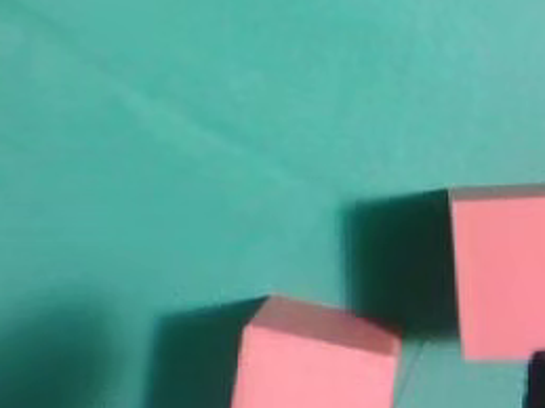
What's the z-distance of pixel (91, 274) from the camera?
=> Pixel (91, 274) is at a depth of 240 mm.
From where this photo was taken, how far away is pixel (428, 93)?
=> The distance between the lens and pixel (428, 93) is 222 mm.
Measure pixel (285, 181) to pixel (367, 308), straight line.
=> Straight-line distance, pixel (285, 181) to pixel (367, 308): 33 mm.
